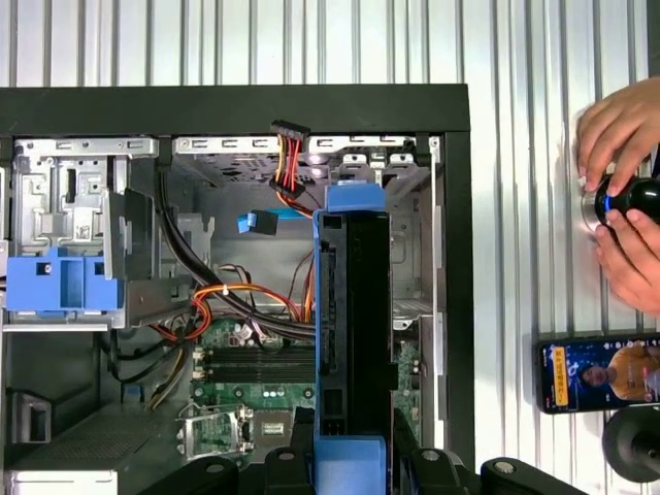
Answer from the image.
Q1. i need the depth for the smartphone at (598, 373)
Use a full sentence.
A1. The distance between the lens and the smartphone at (598, 373) is 0.44m.

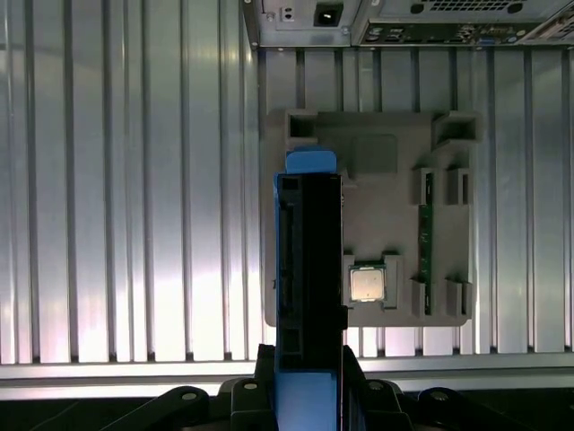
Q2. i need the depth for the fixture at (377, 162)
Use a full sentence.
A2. The distance between the lens and the fixture at (377, 162) is 0.36m.

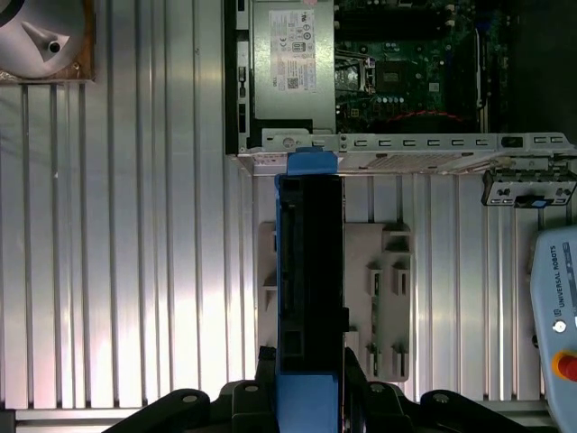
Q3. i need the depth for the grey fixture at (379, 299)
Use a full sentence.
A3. The distance between the lens and the grey fixture at (379, 299) is 0.48m.

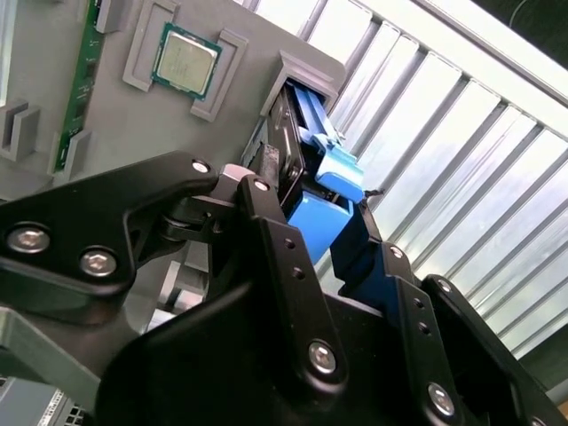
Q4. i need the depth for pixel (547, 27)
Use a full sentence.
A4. The distance between the lens and pixel (547, 27) is 0.99m.

